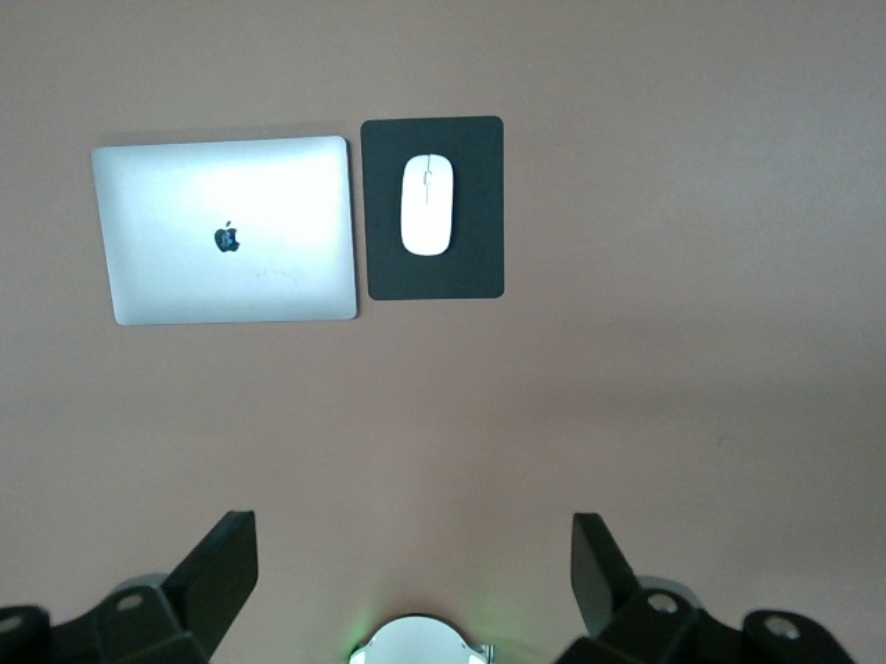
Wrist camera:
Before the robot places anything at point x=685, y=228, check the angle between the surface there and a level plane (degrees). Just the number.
0

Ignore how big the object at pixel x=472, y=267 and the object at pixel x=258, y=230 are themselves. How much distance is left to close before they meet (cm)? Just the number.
1.5

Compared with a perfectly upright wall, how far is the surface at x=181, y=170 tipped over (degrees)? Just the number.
88

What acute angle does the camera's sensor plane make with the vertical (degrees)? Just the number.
80

